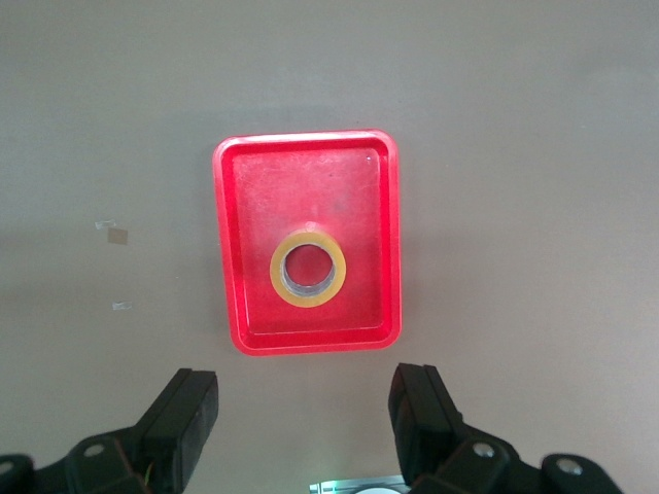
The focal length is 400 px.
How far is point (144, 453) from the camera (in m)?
0.16
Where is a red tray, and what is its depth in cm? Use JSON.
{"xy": [227, 247], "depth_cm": 59.0}
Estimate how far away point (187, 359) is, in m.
0.65
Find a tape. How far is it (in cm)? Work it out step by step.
Pixel: (278, 270)
Opposite edges: (307, 228), (307, 307)
Size in the image = 307 - 228 = 79 px
True size ≈ 11.6 cm
Depth = focal length · true size / size in the image = 400 · 11.6 / 79 = 58.7 cm
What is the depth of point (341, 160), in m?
0.59
